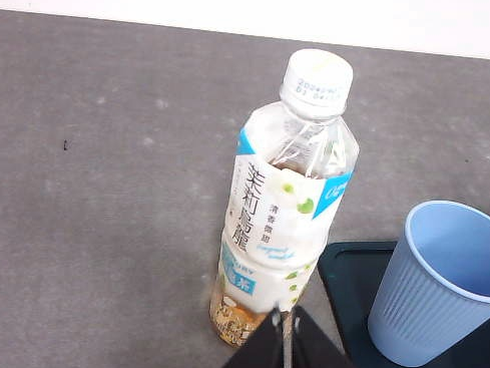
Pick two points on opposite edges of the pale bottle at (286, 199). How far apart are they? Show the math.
Real size ~ 6.0 cm
Opposite edges: (231, 190), (337, 208)
Size in pixels = sqrt((337 - 231)**2 + (208 - 190)**2) = 108 px
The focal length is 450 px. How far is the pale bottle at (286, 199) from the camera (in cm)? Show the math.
Distance = focal length * real size / size in pixels = 450 * 6.0 / 108 = 25.0 cm
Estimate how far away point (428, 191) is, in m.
0.513
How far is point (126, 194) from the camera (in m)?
0.411
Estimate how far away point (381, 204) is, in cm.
47.9
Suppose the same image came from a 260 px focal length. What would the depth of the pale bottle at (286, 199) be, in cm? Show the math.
Distance = focal length * real size / size in pixels = 260 * 6.0 / 108 = 14.4 cm
